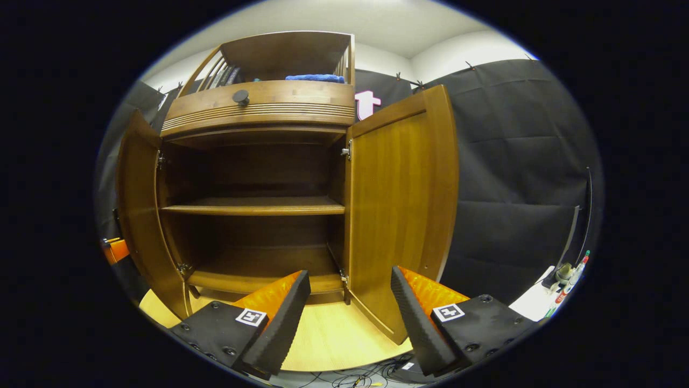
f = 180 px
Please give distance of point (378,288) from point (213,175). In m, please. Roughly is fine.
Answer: Point (378,288) and point (213,175) sit about 0.77 meters from each other.
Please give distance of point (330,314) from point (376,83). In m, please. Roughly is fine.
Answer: Point (330,314) and point (376,83) sit about 1.51 meters from each other.
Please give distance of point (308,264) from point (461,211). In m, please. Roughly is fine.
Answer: Point (308,264) and point (461,211) sit about 0.92 meters from each other.
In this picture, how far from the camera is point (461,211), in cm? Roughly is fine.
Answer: From where the picture was taken, point (461,211) is about 89 centimeters away.
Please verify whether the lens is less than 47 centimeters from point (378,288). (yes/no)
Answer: Yes
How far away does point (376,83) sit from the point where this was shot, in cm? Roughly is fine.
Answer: The camera sees point (376,83) at a depth of 99 centimeters.
